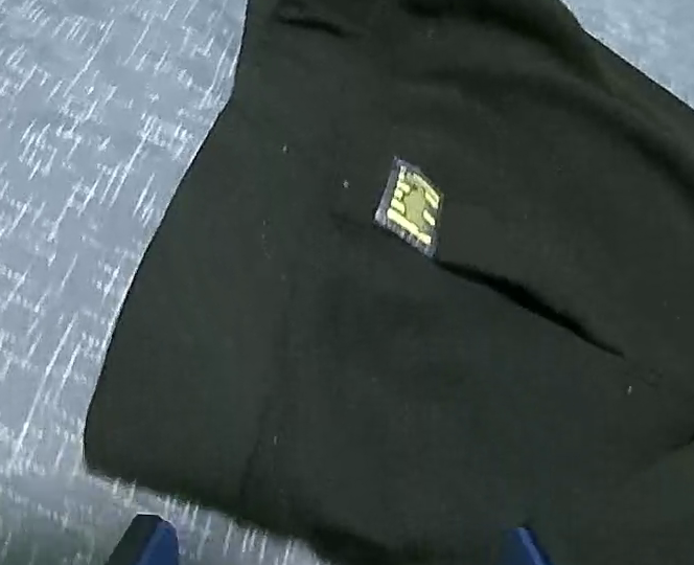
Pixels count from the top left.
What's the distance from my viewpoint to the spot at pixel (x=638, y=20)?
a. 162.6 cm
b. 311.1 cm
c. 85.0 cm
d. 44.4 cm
d
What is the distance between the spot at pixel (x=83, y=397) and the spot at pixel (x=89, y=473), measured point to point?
2.4 cm.
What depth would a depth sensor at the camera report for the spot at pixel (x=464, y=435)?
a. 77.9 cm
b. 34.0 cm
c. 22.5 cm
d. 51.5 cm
c
